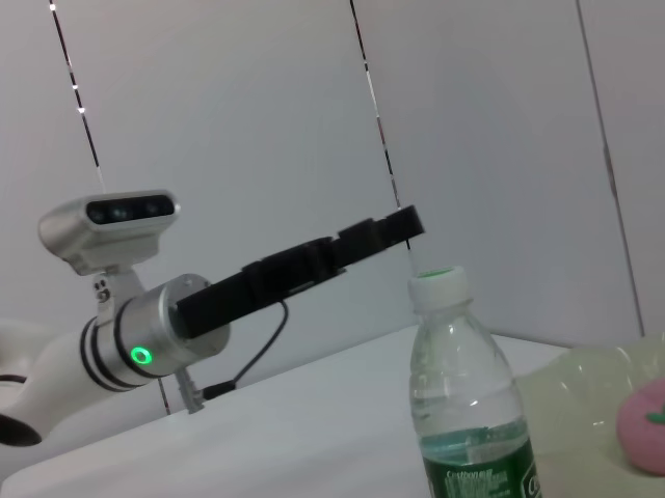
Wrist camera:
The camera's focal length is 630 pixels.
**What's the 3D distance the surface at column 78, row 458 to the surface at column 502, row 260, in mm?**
566 millimeters

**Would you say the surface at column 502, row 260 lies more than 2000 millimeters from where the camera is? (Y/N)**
N

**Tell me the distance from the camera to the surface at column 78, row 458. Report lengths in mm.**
759 millimeters

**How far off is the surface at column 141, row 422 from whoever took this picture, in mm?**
838 millimeters

